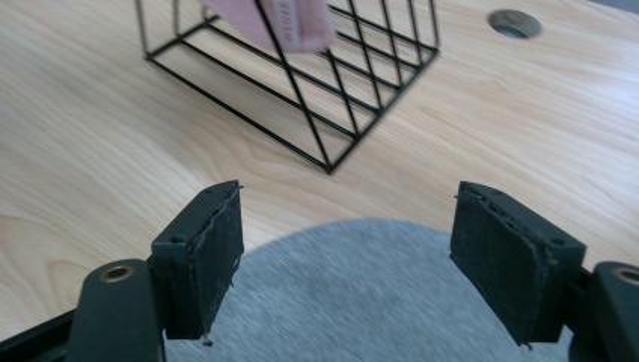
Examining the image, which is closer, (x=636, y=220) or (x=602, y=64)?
(x=636, y=220)

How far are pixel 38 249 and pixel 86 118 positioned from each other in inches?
3.96

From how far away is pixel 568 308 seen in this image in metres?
0.064

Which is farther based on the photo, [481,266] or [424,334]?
[424,334]

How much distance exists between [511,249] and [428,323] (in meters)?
0.104

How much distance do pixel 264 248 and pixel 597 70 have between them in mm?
309

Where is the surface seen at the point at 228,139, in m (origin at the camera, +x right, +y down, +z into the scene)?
(-0.062, -0.028, 0.226)

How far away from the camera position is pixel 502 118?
240mm

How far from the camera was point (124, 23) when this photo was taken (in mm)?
302

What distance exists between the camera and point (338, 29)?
0.975 ft

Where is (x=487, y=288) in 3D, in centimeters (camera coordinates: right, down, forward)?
(4.1, 2.6, 7.9)

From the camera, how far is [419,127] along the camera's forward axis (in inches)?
9.21

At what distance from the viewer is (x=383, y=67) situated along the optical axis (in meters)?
0.268

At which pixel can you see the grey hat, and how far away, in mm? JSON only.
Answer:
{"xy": [354, 294], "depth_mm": 164}

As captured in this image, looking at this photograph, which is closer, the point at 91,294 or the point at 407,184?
the point at 91,294

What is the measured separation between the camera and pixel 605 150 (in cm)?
22.5

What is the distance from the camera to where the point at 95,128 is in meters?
0.230

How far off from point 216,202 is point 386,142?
0.532 feet
